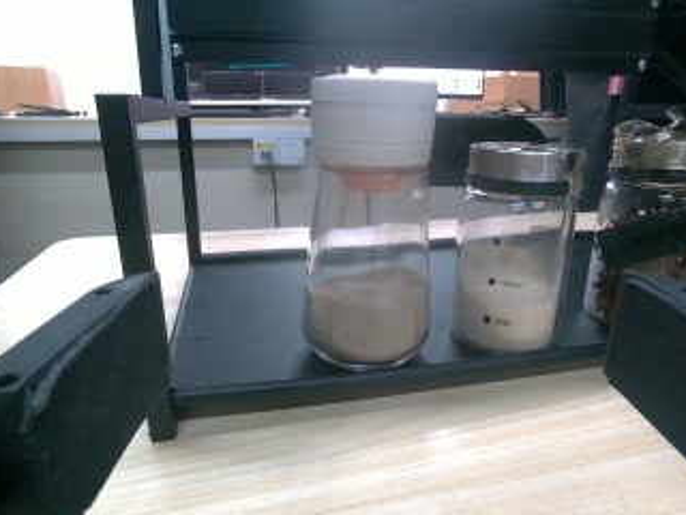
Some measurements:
viewer distance to the surface at (1, 211): 146cm
Euclidean the surface at (37, 97)–the surface at (453, 46): 196cm
the surface at (680, 129) ↔ the surface at (1, 211) distance: 175cm
the surface at (273, 168) distance from lens: 164cm
